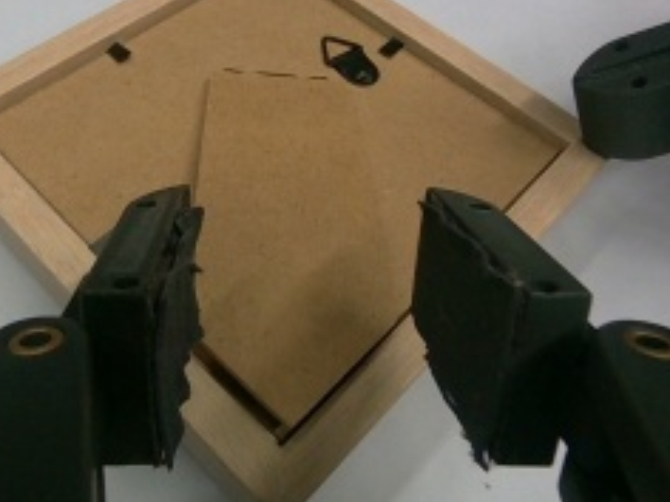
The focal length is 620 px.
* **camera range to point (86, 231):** 126 mm.
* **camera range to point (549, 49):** 224 mm.
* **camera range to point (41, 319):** 70 mm.
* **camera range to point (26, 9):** 193 mm.
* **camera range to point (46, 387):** 60 mm.
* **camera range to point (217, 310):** 116 mm.
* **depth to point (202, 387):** 107 mm.
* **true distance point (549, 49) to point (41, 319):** 204 mm.
